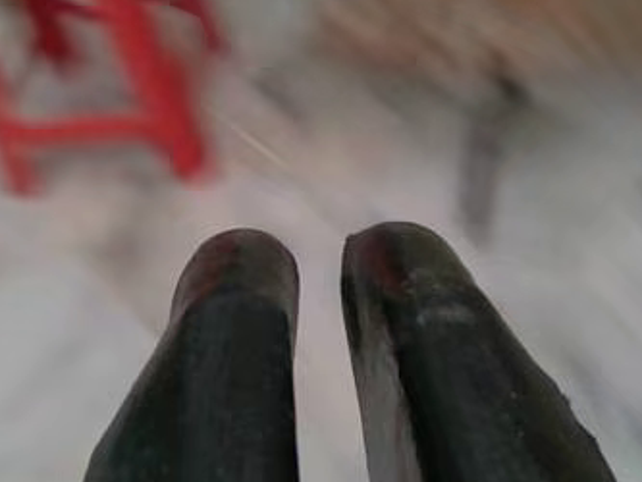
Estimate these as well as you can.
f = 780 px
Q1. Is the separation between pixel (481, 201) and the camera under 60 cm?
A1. Nope.

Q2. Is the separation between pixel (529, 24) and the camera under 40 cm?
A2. Nope.

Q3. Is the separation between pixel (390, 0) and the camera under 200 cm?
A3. Yep.

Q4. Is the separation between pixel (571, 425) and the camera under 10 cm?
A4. Yep.

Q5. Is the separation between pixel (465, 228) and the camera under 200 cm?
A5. Yep.

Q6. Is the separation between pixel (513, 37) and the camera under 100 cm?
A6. Yep.

